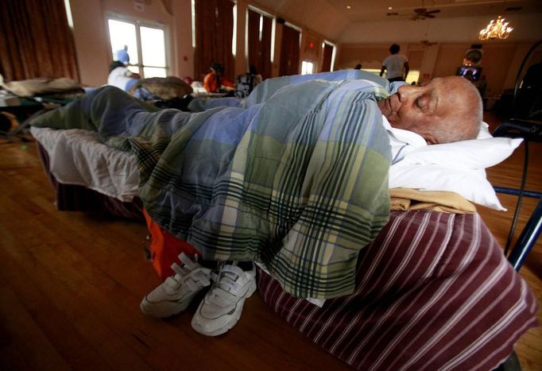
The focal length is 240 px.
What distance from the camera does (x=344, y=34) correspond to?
11250 millimetres

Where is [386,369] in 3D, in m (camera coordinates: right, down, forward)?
(0.31, 0.50, 0.67)

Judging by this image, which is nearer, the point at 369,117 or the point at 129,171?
the point at 369,117

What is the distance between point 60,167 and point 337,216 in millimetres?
1377

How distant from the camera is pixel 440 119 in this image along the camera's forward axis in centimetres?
92

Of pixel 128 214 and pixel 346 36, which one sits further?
pixel 346 36

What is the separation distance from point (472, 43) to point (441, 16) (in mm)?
1501

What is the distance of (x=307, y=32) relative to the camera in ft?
31.0

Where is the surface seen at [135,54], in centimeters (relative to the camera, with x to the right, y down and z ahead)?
(-289, -280, 521)

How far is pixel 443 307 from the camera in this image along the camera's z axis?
0.54m

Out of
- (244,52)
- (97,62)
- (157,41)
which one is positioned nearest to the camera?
(97,62)

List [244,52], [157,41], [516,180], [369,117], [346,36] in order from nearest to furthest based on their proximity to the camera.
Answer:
[369,117]
[516,180]
[157,41]
[244,52]
[346,36]

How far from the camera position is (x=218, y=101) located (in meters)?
1.65

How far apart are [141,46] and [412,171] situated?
627 cm

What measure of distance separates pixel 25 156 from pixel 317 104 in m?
2.89

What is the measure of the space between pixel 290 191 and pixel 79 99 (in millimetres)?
1514

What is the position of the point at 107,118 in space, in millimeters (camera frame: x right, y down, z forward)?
(-903, -369, 1352)

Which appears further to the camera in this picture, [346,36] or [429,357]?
[346,36]

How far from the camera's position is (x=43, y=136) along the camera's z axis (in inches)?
52.5

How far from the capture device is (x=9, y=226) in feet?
4.13

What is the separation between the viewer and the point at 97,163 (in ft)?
3.80

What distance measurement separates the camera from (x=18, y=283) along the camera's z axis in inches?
37.0

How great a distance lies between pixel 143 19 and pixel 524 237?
21.5 ft
